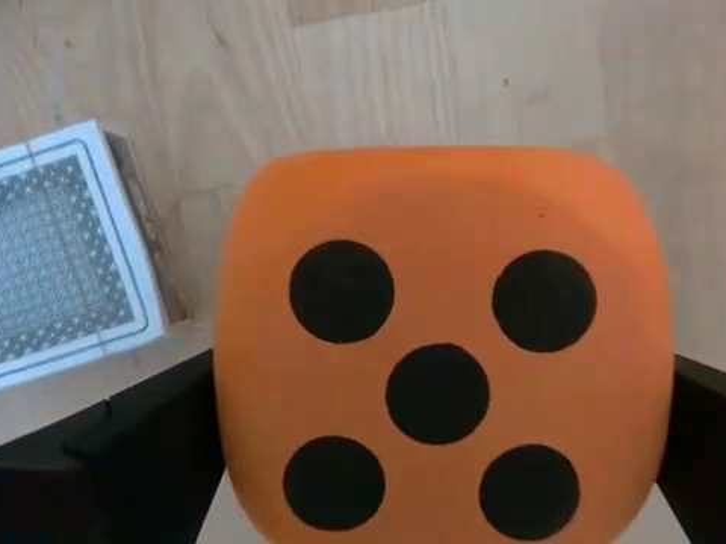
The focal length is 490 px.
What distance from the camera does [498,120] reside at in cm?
15.0

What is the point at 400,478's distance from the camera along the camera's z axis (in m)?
0.077

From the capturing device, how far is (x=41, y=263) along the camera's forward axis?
0.465 feet

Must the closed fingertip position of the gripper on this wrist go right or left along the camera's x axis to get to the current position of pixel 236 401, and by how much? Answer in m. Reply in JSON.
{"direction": "left", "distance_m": 0.035}

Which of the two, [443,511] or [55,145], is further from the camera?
[55,145]

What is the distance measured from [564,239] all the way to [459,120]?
0.285 ft

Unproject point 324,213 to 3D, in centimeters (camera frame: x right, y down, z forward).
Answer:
(-0.6, -0.9, 7.6)

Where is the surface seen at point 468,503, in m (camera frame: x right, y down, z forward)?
(0.017, 0.037, 0.077)

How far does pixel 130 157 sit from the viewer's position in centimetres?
15.3

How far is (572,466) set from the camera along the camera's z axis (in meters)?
0.076

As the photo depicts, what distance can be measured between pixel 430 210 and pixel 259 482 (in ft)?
0.170

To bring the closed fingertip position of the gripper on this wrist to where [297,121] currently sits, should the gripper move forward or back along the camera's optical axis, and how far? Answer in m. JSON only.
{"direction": "forward", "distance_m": 0.044}

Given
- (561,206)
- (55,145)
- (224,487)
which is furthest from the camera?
(224,487)

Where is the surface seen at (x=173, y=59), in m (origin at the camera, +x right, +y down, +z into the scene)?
(-0.058, -0.066, 0.152)

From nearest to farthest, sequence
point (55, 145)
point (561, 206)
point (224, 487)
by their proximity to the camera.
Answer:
point (561, 206) < point (55, 145) < point (224, 487)

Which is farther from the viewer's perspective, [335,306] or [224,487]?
[224,487]

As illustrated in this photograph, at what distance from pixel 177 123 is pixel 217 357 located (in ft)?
0.330

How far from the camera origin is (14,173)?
5.50 inches

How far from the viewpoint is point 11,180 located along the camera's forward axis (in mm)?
140

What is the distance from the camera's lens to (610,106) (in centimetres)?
14.8

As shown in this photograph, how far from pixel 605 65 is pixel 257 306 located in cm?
13.3

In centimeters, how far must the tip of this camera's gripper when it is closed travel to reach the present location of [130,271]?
8.9

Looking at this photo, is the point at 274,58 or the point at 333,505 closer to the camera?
the point at 333,505

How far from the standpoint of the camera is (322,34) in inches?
5.89

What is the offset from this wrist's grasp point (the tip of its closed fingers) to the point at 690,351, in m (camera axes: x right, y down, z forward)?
(0.092, 0.007, 0.045)

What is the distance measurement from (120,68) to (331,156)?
11.1cm

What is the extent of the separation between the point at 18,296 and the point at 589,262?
151mm
